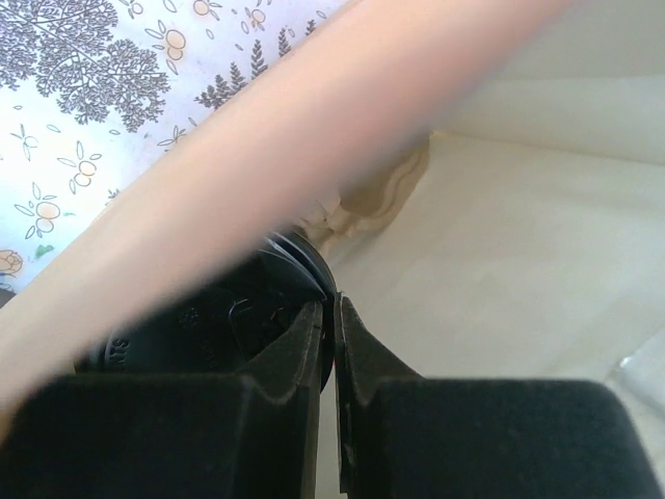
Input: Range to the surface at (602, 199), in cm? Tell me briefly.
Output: About 41.9 centimetres.
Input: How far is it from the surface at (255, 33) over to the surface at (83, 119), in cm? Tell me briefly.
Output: 11.7 centimetres or so.
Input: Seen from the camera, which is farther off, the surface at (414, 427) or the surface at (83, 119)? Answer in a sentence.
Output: The surface at (83, 119) is farther.
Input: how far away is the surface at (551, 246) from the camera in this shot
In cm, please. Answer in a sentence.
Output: I'd say 42.5 centimetres.
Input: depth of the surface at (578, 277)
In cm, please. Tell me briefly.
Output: Depth: 40.0 centimetres.
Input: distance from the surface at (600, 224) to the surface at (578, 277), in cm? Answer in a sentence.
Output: I get 6.1 centimetres.
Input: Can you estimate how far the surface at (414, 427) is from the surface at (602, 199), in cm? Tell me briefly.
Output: Close to 47.9 centimetres.
